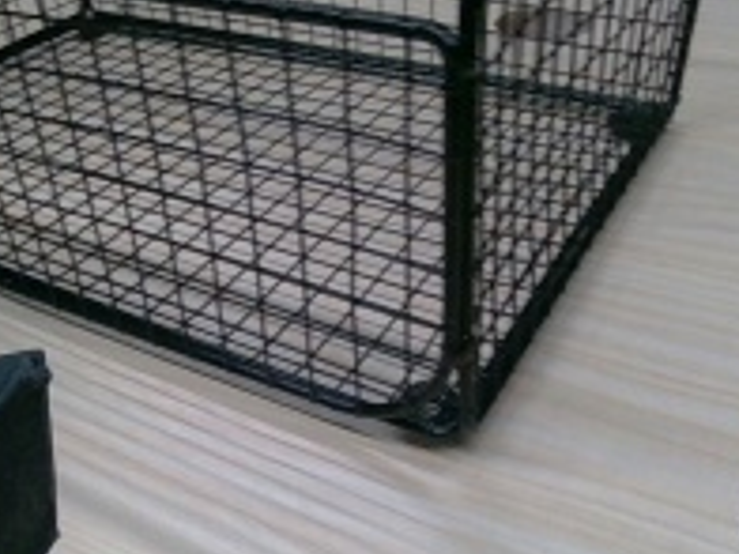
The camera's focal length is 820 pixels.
Prompt: Give the pixel coordinates of the basket.
Response: 454,393

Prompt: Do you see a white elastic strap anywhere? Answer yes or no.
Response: No

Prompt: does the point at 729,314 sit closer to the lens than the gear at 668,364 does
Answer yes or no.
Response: I can't see the gear here.

Prompt: How far is the point at 488,367 from where the picture was taken?
Response: 21.3 cm

Prompt: Is the point at 130,118 at less than 10 cm from the camera? Answer yes or no.
Response: No

